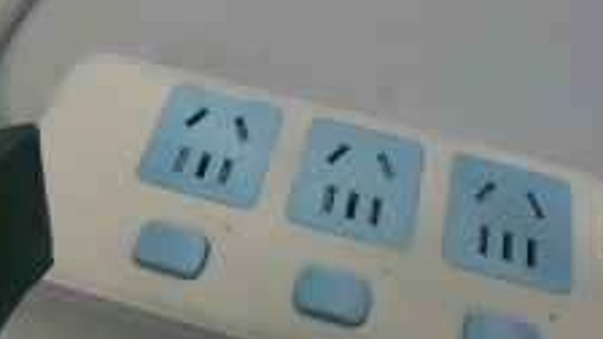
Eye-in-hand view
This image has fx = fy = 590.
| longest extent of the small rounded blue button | 18 millimeters |
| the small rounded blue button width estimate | 12 millimeters |
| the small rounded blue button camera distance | 145 millimeters |
